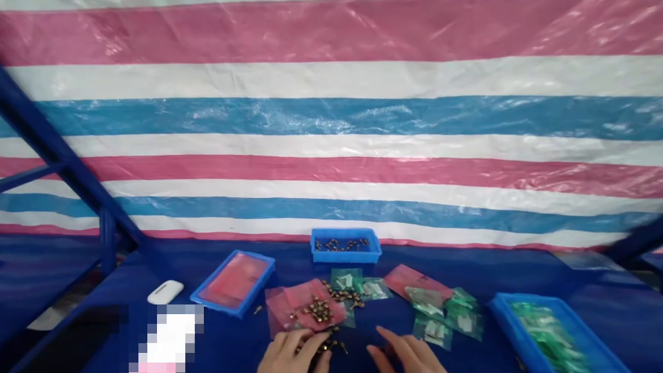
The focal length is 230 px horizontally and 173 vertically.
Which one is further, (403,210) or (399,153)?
(403,210)

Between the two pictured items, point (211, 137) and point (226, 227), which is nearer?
point (211, 137)

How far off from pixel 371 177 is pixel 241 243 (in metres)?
0.400

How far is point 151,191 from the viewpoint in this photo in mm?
477

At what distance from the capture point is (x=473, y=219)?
54.3cm

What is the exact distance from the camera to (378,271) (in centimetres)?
60.0

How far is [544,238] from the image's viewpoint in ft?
1.981

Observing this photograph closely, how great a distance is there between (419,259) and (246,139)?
1.772 feet

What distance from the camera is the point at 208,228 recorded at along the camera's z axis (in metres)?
0.548

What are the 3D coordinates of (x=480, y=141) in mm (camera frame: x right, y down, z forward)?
(258, -103, 470)

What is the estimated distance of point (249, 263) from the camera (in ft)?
1.436

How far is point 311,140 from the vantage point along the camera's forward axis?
0.440 meters

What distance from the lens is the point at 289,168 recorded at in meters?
0.477

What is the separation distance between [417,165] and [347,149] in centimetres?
14.6

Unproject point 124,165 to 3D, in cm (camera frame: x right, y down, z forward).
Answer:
(-42.5, -6.0, 43.5)

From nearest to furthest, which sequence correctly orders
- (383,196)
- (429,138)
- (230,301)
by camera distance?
1. (230,301)
2. (429,138)
3. (383,196)

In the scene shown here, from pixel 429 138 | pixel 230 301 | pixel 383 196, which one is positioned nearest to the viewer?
pixel 230 301

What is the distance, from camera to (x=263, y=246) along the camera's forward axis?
1.922ft

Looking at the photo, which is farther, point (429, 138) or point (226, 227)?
point (226, 227)

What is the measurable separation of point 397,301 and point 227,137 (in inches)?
20.14

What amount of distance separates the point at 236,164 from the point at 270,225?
8.12 inches

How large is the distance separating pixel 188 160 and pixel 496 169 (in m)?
0.607

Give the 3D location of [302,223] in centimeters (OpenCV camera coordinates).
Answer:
(-6.9, 11.7, 54.8)
